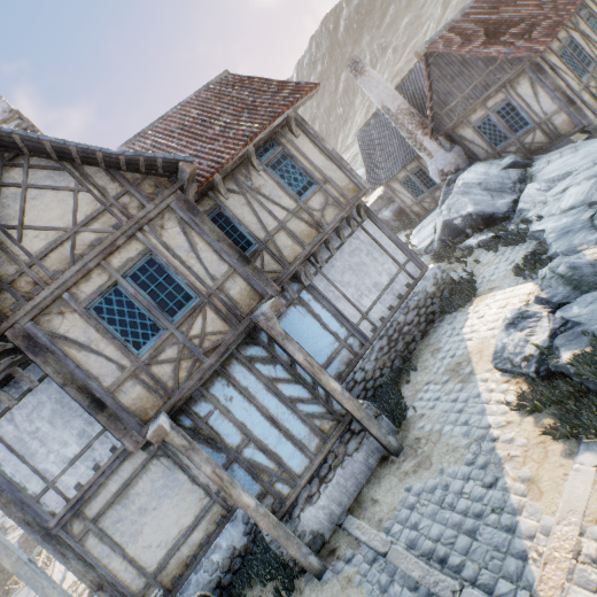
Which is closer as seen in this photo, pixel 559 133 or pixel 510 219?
pixel 510 219

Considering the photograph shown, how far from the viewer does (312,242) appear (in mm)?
9499

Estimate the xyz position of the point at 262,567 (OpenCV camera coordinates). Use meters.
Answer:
(-0.78, 5.56, 7.88)

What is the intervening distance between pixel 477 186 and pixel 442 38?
6024 millimetres

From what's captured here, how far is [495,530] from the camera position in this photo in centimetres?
523

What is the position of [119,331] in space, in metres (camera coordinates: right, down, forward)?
(-3.32, 0.59, 6.62)

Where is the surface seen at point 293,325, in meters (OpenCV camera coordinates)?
(-0.16, 0.68, 9.64)

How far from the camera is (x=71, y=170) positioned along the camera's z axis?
6759mm

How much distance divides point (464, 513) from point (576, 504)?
1503 millimetres

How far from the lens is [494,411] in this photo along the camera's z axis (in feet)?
22.2

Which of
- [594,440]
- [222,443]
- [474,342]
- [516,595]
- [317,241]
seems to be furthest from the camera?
[317,241]

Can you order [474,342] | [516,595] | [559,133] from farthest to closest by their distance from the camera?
[559,133] → [474,342] → [516,595]

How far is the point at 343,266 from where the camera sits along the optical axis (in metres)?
10.4

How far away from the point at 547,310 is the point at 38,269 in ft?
29.8

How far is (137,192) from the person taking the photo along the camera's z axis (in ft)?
23.3

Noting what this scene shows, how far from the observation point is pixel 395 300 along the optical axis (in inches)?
426

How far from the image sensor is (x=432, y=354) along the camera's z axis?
9677mm

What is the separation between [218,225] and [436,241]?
30.9 ft

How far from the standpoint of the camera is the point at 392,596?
18.4 feet

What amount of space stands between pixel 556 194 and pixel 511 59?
18.8 ft

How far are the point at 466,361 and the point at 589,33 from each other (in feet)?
48.5

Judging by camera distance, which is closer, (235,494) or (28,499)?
(235,494)

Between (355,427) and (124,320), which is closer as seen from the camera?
(124,320)
